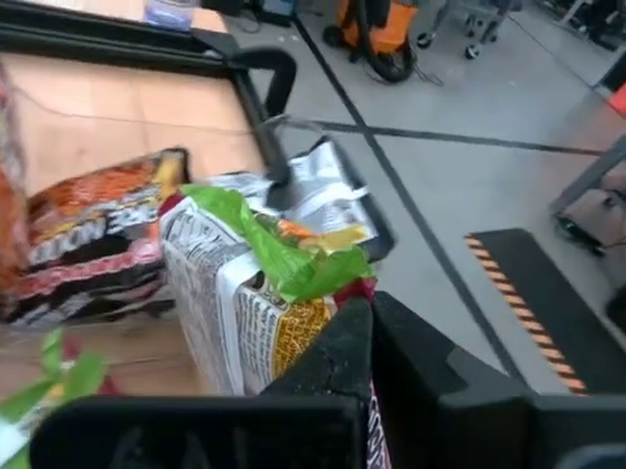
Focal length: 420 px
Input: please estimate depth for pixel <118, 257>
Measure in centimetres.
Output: It's 25.6 centimetres away.
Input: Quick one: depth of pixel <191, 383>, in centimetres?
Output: I'd say 28.6 centimetres.
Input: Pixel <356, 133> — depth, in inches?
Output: The camera is 85.5 inches from pixel <356, 133>.
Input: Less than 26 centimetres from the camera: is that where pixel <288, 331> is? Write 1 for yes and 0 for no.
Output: 1
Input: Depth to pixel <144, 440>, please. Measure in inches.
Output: 1.4 inches from the camera.
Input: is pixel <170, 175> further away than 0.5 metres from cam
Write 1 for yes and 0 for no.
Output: 0
